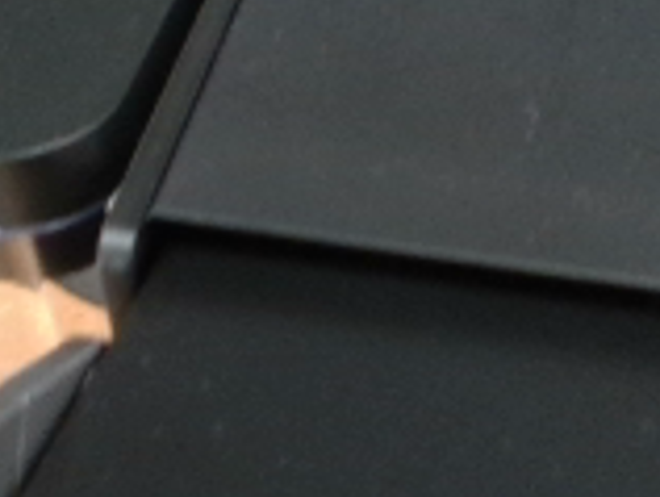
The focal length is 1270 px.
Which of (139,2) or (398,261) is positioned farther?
(139,2)

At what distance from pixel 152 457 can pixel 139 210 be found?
0.041 metres

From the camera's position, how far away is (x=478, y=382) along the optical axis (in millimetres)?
157

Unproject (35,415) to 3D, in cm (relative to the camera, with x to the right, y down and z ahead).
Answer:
(-3.4, 1.9, 15.0)

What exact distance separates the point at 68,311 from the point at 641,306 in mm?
94

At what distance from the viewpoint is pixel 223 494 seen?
145 mm

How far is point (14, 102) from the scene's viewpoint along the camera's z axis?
193 millimetres

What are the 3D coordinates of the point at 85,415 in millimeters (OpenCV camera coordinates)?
(-29, 20, 154)

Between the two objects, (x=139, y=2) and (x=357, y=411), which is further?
(x=139, y=2)

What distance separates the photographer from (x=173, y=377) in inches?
6.23

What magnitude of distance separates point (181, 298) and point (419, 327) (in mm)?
31

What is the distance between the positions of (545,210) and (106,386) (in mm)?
64

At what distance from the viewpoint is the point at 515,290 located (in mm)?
170

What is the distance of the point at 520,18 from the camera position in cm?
20.7

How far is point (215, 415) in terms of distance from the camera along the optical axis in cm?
15.4

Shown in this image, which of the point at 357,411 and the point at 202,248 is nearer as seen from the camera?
the point at 357,411

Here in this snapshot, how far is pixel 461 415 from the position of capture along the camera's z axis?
15.3 centimetres

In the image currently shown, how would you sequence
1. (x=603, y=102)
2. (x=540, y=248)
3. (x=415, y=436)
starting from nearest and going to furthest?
(x=415, y=436) < (x=540, y=248) < (x=603, y=102)

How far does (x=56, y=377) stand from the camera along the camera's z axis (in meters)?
0.155

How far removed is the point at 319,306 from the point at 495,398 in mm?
26

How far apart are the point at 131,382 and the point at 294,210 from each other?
3.5 cm

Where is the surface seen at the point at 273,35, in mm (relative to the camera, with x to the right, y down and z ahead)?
(-9, -34, 204)

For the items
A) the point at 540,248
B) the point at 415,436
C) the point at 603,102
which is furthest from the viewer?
the point at 603,102
